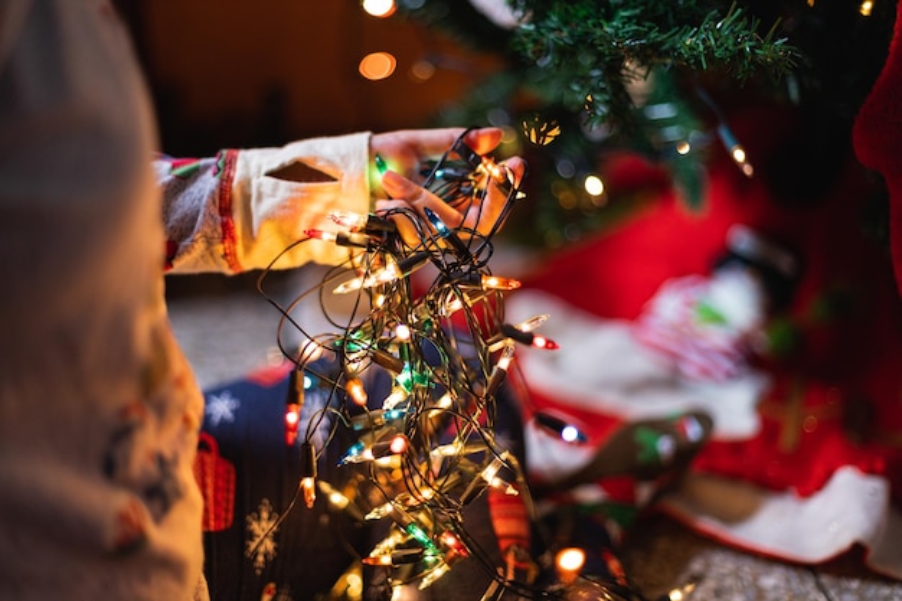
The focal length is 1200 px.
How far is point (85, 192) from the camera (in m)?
0.874
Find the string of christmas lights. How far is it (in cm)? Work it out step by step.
Location: (420, 366)
Opposite edges: (398, 582), (432, 163)
Apparent size = sqrt((432 - 398)^2 + (582 - 163)^2) = 420 px
Real size: about 40.0 cm
Depth = focal length * real size / apparent size = 1200 * 40.0 / 420 = 114.3 cm
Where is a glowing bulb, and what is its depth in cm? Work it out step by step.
Location: (309, 474)
Opposite edges: (307, 443), (310, 508)
Apparent size = sqrt((310 - 307)^2 + (508 - 443)^2) = 65 px
Real size: about 6.0 cm
Depth = focal length * real size / apparent size = 1200 * 6.0 / 65 = 110.8 cm
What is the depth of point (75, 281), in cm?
87.8
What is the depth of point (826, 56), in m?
1.375
